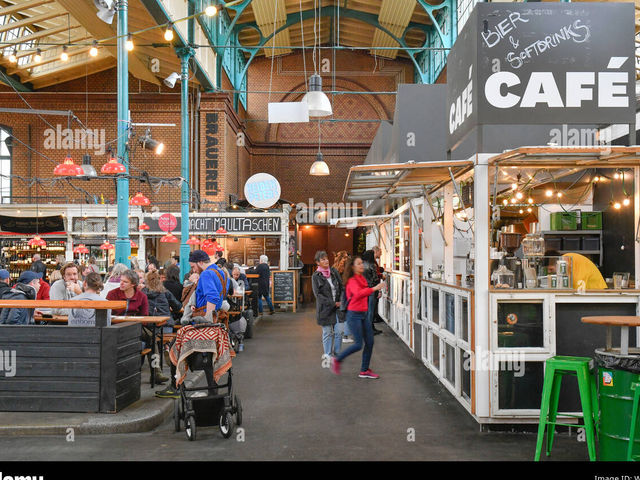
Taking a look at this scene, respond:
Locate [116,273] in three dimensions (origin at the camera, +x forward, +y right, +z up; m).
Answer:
(8.60, -3.00, -0.49)

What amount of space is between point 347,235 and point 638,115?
16.5m

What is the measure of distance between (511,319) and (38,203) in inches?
760

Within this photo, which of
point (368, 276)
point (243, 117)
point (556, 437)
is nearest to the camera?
point (556, 437)

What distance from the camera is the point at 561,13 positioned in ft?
18.4

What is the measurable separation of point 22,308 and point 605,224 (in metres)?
10.4

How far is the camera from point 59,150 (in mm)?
21863

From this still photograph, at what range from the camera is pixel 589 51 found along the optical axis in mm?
5581

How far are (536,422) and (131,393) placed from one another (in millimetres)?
4037

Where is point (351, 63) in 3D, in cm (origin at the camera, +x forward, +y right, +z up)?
(2680, 144, 812)

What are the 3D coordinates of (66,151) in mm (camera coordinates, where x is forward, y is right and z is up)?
(21829, -9479, 3309)

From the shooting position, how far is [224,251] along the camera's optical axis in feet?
68.9

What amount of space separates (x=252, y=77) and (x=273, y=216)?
10.7 m

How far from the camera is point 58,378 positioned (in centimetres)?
578

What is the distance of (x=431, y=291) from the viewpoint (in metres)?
7.72

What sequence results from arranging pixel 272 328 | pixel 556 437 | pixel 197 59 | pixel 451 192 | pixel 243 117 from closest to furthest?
pixel 556 437
pixel 451 192
pixel 272 328
pixel 197 59
pixel 243 117

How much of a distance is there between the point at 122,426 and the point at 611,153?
496 centimetres

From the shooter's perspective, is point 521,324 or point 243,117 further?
point 243,117

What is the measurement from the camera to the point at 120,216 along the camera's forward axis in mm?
9593

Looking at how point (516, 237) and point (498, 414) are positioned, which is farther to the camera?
point (516, 237)

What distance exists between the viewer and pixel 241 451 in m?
4.83

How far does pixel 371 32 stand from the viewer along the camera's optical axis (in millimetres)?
24606

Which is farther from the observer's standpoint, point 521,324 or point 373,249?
point 373,249
